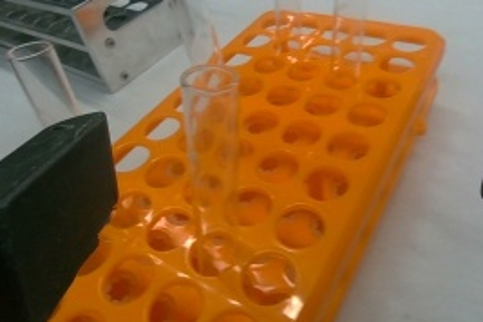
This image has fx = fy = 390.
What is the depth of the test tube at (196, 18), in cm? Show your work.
Real size ≈ 1.4 cm
Edges: (178, 24), (209, 15)
Apparent size = √((209 − 178)² + (24 − 15)²) = 32 px
Distance = focal length × real size / apparent size = 390 × 1.4 / 32 = 17.1 cm
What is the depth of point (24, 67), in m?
0.133
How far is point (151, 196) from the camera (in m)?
0.164
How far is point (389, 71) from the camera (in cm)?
21.3
